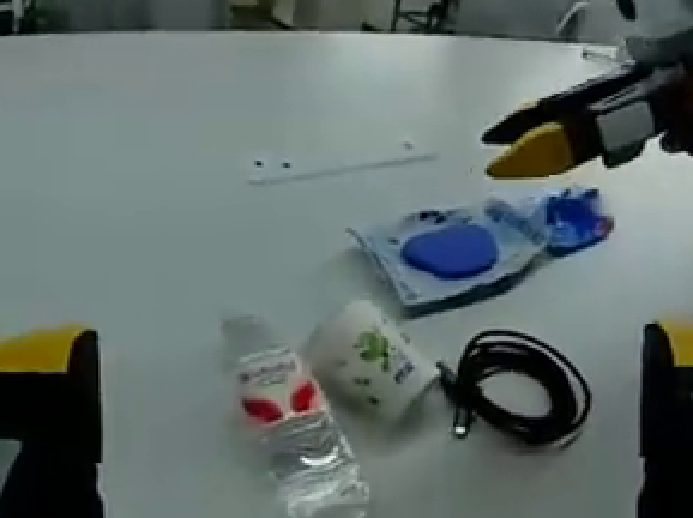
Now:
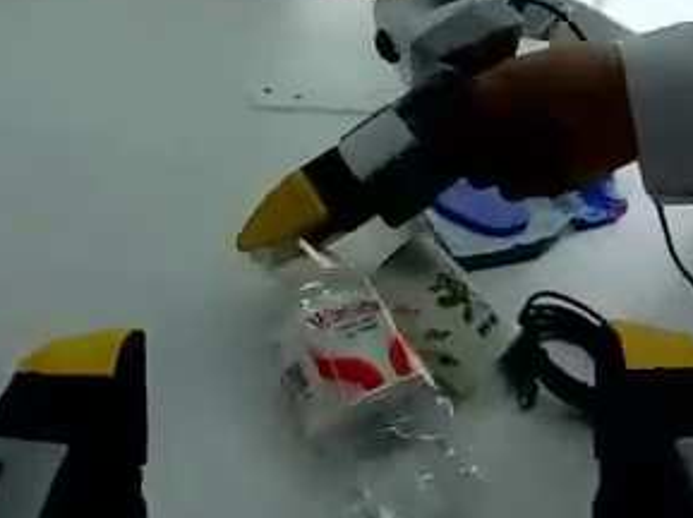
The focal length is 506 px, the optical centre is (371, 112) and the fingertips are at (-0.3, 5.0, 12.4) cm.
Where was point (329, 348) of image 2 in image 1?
[262, 398]
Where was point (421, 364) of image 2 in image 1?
[327, 406]
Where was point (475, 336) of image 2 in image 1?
[392, 383]
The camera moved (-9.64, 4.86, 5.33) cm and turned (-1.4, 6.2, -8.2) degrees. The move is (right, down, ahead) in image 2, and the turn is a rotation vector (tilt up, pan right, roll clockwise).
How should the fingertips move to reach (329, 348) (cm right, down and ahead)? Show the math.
Match in image 1: (262, 398)
Lens distortion: too large to triangulate
Estimated depth ≈ 19.7 cm
Right of the camera ≈ -1.8 cm
Down from the camera ≈ 10.0 cm
From the fingertips = (right, down, depth) − fingertips = (-1.8, 10.0, 19.7) − (-0.3, 5.0, 12.4) = (-1.5, 5.0, 7.3) cm
Would closing now pinch that exact spot? no
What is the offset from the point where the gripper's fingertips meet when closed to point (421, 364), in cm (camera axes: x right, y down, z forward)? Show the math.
Match in image 1: (327, 406)
Lens distortion: too large to triangulate
Estimated depth ≈ 19.9 cm
Right of the camera ≈ 2.2 cm
Down from the camera ≈ 10.9 cm
From the fingertips = (right, down, depth) − fingertips = (2.2, 10.9, 19.9) − (-0.3, 5.0, 12.4) = (2.5, 5.9, 7.5) cm
Would closing now pinch that exact spot? no
